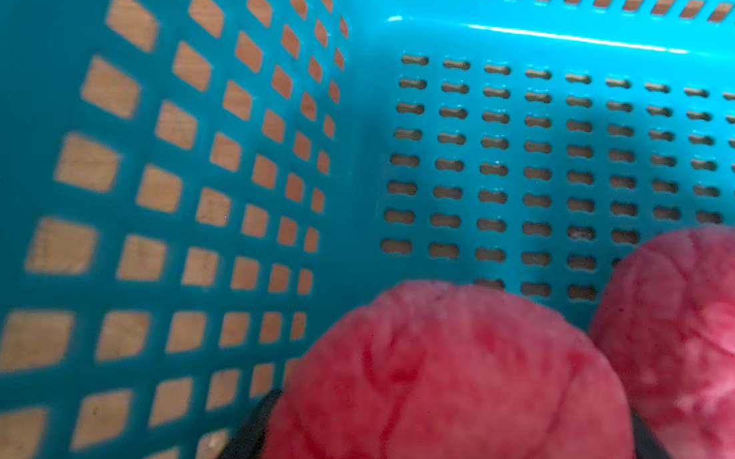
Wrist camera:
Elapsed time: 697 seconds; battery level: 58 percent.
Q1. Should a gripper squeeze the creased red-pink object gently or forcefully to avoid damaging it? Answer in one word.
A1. Gently

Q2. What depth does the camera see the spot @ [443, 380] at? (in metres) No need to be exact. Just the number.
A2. 0.08

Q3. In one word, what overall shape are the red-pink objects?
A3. Round

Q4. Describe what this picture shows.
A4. The view looks down into a teal plastic basket with holes in its wall and base. Two red-pink, rounded objects with creased surfaces are near the bottom and right of the picture. A light brown surface shows through the holes.

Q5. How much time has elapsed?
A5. The elapsed time is 697 seconds.

